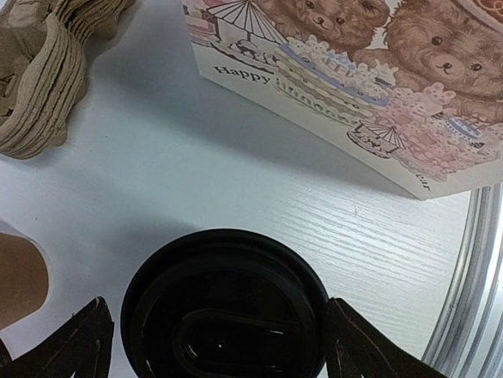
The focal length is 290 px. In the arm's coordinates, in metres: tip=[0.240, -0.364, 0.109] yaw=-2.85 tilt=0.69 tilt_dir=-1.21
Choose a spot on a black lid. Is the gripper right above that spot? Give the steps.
Black lid: at (224, 305)
Spot straight below the gripper: (219, 316)
Error right in the picture ≈ 0.001 m
Error up in the picture ≈ 0.004 m
Picture right, in the arm's axes = (cos(yaw), sin(yaw)) = (cos(-2.85), sin(-2.85)) = (-0.958, -0.287)
Picture up, in the arm's axes = (-sin(yaw), cos(yaw)) = (0.287, -0.958)
Move = error right * picture right + error up * picture up = 0.001 * (-0.958, -0.287) + 0.004 * (0.287, -0.958) = (0.000, -0.004) m
New position = tip + move = (0.240, -0.364) + (0.000, -0.004) = (0.240, -0.368) m
Length of the move = sqrt(0.000^2 + (-0.004)^2) = 0.004 m
Lined up (within 0.02 m)? 0.004 < 0.02, so yes
